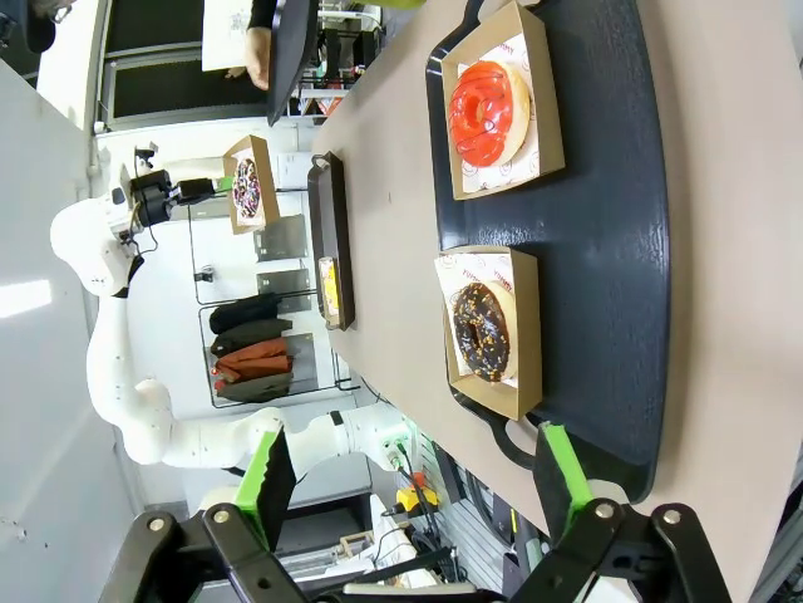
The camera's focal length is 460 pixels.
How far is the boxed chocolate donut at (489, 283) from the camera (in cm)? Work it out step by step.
Physical size: about 15.0 cm
Edges: (485, 247), (492, 410)
Size in pixels = sqrt((492 - 485)^2 + (410 - 247)^2) = 163 px
Distance = focal length * physical size / size in pixels = 460 * 15.0 / 163 = 42.3 cm
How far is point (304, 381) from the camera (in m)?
4.524
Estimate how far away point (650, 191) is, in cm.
25.1
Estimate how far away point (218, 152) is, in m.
4.091
